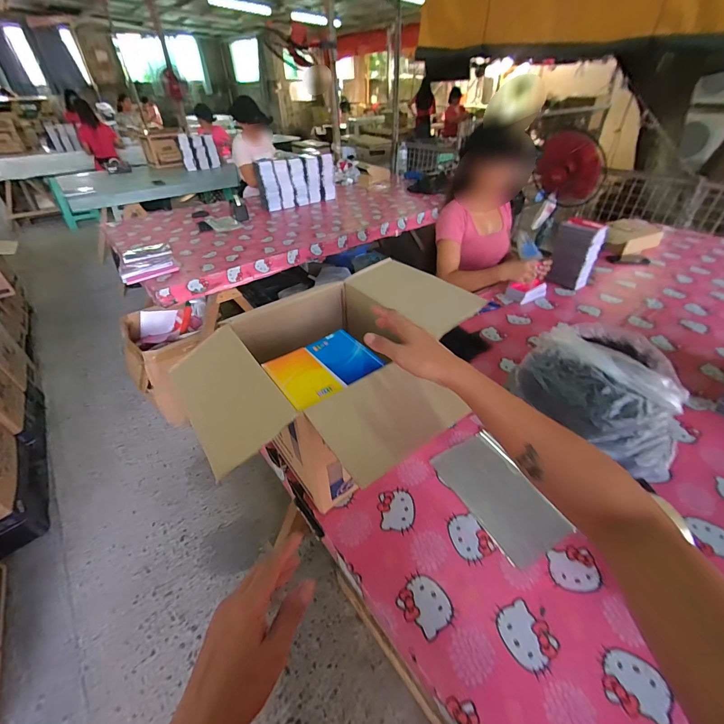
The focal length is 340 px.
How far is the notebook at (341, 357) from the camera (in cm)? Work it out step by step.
Edge pixels: (305, 349), (385, 363)
True size ~ 13.8 cm
Apparent size = sqrt((385 - 305)**2 + (363 - 349)**2) = 81 px
Distance from the camera = focal length * true size / apparent size = 340 * 13.8 / 81 = 57.9 cm
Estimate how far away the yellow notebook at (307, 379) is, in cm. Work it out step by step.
Edge pixels: (262, 365), (342, 388)
True size ~ 13.4 cm
Apparent size = sqrt((342 - 262)**2 + (388 - 365)**2) = 83 px
Distance from the camera = focal length * true size / apparent size = 340 * 13.4 / 83 = 54.9 cm
